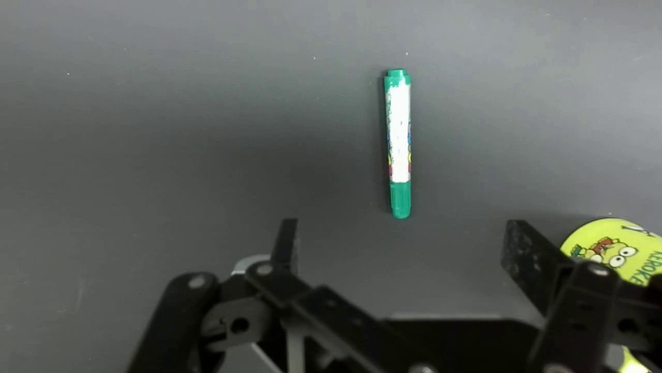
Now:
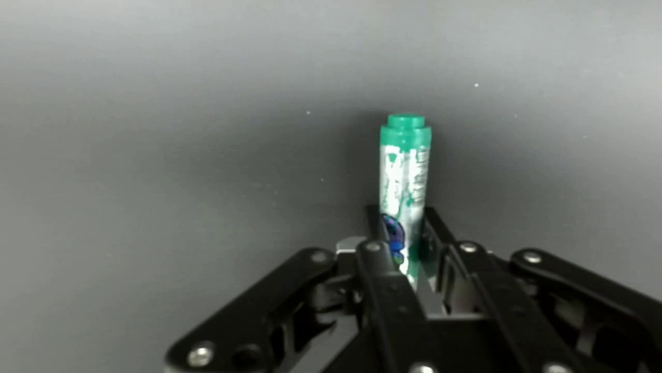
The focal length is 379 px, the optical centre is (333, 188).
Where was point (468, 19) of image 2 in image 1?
[405, 17]
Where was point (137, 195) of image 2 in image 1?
[208, 96]
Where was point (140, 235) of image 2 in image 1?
[206, 121]
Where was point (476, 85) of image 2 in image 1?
[406, 53]
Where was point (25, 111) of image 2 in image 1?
[149, 37]
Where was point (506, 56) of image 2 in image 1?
[423, 39]
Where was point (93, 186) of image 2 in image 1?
[183, 88]
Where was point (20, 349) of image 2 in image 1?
[116, 190]
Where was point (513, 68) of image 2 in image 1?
[426, 46]
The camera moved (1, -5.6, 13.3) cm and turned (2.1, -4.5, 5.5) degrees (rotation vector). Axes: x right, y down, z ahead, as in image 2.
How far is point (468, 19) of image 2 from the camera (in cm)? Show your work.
Match in image 1: (405, 17)
Lens distortion: small
Without the rotation = (405, 17) rotated by (-2.1, 4.5, -5.5) degrees = (419, 23)
Shift in x = 419 − 468 = -49 px
Pixels from centre = 419 − 333 = 86 px
Depth = (focal length × move right − pixels from centre × move ahead) / shift = (379 × 1 − 86 × 13.3) / (-49) = (379 − 1143.8) / (-49) = -764.8 / (-49) = 15.6 cm
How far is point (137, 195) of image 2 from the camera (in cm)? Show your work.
Match in image 1: (208, 96)
Lens distortion: small
Without the rotation = (208, 96) rotated by (-2.1, 4.5, -5.5) degrees = (234, 123)
Shift in x = 234 − 137 = 97 px
Pixels from centre = 234 − 333 = -99 px
Depth = (focal length × move right − pixels from centre × move ahead) / shift = (379 × 1 − (-99) × 13.3) / 97 = (379 − (-1316.7)) / 97 = 1695.7 / 97 = 17.5 cm
